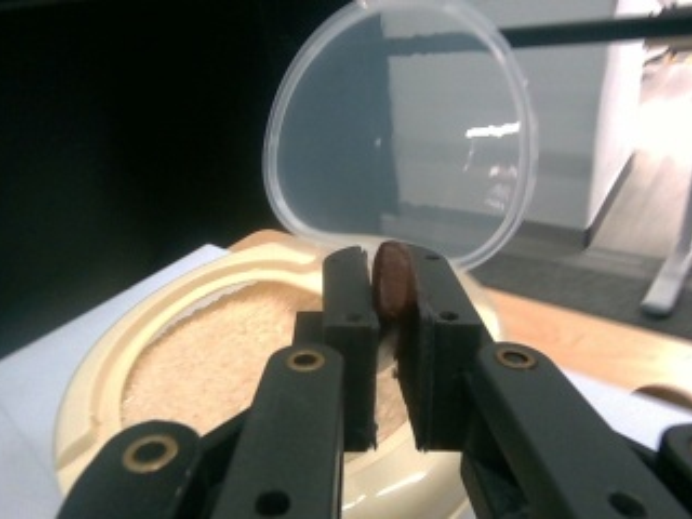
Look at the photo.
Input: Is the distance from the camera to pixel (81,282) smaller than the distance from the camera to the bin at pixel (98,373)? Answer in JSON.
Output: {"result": false}
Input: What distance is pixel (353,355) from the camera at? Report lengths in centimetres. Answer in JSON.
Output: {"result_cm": 8.1}
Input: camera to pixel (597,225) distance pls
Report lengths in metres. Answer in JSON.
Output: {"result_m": 1.909}
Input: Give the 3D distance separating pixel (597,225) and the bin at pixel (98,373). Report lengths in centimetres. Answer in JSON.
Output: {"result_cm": 205.0}
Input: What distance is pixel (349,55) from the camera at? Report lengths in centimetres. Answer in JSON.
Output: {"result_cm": 24.6}
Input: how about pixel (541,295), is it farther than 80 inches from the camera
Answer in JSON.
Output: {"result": false}
